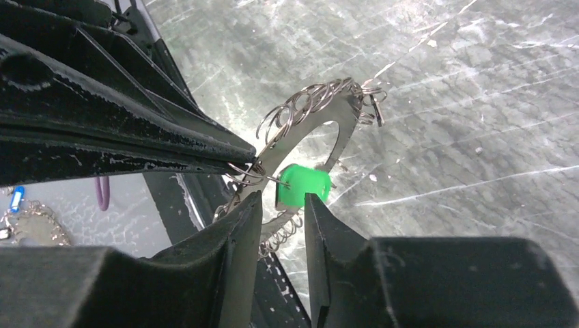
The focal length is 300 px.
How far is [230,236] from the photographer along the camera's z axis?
0.088m

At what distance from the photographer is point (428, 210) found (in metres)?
0.270

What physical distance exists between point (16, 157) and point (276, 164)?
0.091 m

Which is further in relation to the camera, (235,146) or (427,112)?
(427,112)

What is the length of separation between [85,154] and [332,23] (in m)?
0.303

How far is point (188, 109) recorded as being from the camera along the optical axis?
12.9cm

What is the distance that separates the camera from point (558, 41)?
0.246m

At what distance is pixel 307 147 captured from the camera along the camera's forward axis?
323mm

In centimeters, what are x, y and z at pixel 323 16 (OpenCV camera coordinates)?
(3.2, -16.5, 33.4)

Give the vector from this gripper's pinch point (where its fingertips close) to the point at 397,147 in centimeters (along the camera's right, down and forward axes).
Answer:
(10.5, -3.4, 13.8)

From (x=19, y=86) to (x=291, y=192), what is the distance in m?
0.110

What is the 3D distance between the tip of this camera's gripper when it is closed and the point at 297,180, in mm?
13

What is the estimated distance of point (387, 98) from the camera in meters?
0.296

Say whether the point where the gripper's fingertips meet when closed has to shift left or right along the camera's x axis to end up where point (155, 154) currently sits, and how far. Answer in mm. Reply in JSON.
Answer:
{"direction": "left", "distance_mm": 43}

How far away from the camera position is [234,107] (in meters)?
0.368

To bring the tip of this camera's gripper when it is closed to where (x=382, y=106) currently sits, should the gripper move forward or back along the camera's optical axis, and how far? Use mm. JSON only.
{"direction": "forward", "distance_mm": 148}

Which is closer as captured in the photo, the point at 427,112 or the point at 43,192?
the point at 427,112

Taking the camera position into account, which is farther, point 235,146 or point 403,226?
point 403,226

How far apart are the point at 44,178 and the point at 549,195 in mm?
319

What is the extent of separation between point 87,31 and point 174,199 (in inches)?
11.83

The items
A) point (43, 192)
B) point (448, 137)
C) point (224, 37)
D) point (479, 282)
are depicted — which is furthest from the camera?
point (43, 192)

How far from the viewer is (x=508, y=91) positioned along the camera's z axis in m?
0.256

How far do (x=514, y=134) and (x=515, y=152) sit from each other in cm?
1.6

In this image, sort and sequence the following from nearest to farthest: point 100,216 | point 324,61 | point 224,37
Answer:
point 324,61 < point 224,37 < point 100,216

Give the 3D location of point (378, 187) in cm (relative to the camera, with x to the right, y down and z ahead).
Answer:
(8.2, 2.4, 29.0)

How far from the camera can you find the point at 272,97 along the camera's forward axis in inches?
13.69

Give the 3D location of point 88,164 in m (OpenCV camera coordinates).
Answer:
(-0.064, 0.001, 0.091)
